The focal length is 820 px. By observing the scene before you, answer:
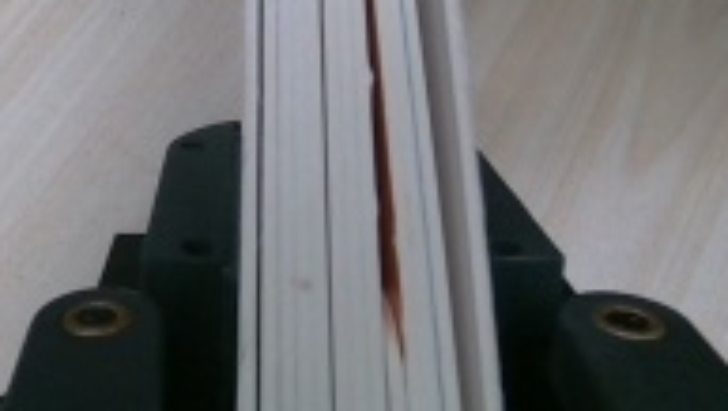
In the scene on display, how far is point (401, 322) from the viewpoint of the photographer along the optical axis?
0.072 metres

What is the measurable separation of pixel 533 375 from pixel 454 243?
0.016 meters

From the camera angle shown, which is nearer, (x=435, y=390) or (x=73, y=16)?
(x=435, y=390)

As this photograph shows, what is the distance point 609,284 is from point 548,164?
33 millimetres

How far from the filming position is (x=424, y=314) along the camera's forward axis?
2.87 inches

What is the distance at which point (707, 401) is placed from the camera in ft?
0.224

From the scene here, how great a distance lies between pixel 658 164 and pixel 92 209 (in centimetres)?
14.2

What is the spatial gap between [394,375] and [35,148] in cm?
15.5

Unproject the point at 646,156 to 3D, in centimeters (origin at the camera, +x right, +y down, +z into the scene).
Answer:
(7.1, -1.3, 22.0)

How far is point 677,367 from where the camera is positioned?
73 mm

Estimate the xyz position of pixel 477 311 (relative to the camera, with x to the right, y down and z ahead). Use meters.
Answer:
(0.009, 0.009, 0.073)

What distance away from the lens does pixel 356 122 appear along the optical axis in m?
0.081

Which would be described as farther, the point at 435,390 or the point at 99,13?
the point at 99,13

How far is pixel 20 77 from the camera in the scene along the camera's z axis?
0.668 ft

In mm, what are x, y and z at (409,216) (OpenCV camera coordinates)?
(4, 1, 78)

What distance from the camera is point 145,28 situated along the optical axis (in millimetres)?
215

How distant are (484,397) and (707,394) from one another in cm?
1.7

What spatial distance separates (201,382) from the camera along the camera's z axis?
8.0 centimetres

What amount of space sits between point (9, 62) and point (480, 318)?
0.175m

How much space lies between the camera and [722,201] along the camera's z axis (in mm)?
218
